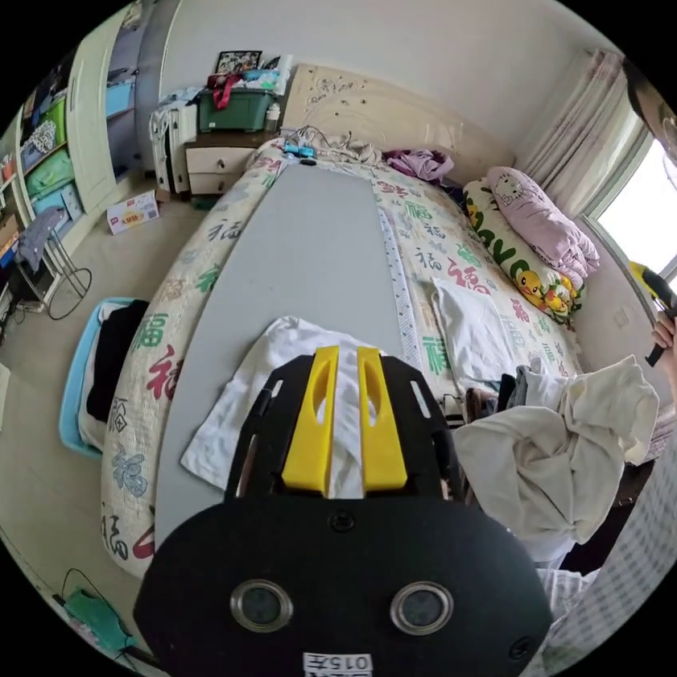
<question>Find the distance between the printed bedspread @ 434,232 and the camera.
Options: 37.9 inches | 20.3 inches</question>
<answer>37.9 inches</answer>
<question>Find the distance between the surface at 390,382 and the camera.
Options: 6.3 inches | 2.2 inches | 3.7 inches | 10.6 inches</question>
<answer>3.7 inches</answer>
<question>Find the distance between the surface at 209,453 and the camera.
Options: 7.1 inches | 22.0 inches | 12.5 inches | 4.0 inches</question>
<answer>12.5 inches</answer>
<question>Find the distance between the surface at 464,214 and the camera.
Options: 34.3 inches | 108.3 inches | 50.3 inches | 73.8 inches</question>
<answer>50.3 inches</answer>
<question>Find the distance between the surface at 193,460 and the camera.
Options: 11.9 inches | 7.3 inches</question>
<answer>11.9 inches</answer>
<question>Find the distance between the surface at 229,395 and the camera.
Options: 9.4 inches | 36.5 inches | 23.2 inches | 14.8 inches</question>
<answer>14.8 inches</answer>
